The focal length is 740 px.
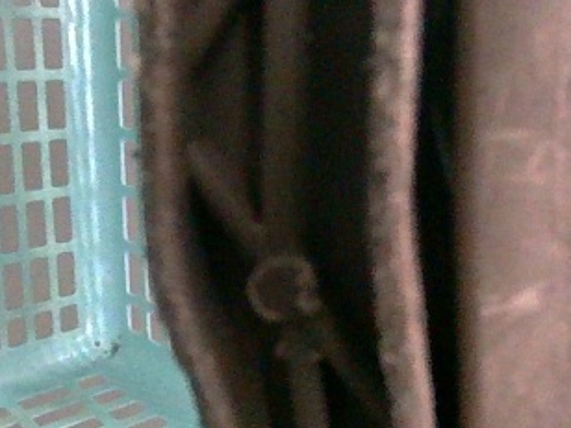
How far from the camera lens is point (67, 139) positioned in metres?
0.34

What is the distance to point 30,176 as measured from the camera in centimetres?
33.4

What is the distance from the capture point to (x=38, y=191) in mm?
337

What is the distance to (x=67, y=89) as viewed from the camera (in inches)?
13.21

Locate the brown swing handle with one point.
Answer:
(566, 241)

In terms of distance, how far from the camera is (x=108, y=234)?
357 millimetres

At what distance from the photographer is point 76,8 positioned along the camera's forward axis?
329mm

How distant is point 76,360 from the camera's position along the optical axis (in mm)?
362

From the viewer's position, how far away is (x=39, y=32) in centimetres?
32.2
